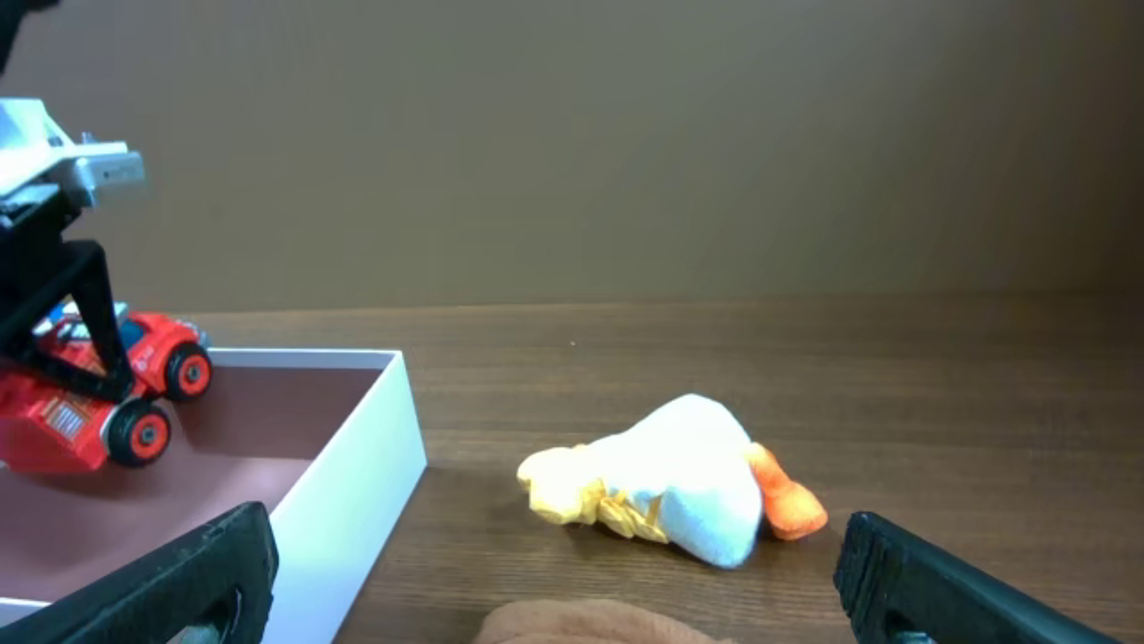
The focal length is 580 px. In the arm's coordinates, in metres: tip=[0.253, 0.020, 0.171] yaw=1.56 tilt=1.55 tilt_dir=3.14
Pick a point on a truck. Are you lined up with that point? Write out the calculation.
Truck: pixel (90, 403)
Spot straight below the gripper: below the picture
Offset right in the picture ≈ -0.237 m
Offset up in the picture ≈ 0.159 m
Picture right, in the arm's axes = (cos(yaw), sin(yaw)) = (cos(1.56), sin(1.56)) = (0.011, 1.000)
Picture up, in the arm's axes = (-sin(yaw), cos(yaw)) = (-1.000, 0.011)
Move = offset right · picture right + offset up · picture up = -0.237 · (0.011, 1.000) + 0.159 · (-1.000, 0.011) = (-0.162, -0.235) m
New position = tip + move = (0.253, 0.020) + (-0.162, -0.235) = (0.091, -0.215) m
Distance to move = √((-0.162)² + (-0.235)²) = 0.285 m
Lined up (within 0.02 m)? 0.285 ≥ 0.02, so no
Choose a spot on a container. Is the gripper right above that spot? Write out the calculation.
Container: pixel (367, 483)
Spot straight below the gripper: below the picture
Offset right in the picture ≈ -0.123 m
Offset up in the picture ≈ 0.181 m
Picture right, in the arm's axes = (cos(yaw), sin(yaw)) = (cos(1.56), sin(1.56)) = (0.011, 1.000)
Picture up, in the arm's axes = (-sin(yaw), cos(yaw)) = (-1.000, 0.011)
Move = offset right · picture right + offset up · picture up = -0.123 · (0.011, 1.000) + 0.181 · (-1.000, 0.011) = (-0.182, -0.121) m
New position = tip + move = (0.253, 0.020) + (-0.182, -0.121) = (0.071, -0.101) m
Distance to move = √((-0.182)² + (-0.121)²) = 0.219 m
Lined up (within 0.02 m)? 0.219 ≥ 0.02, so no
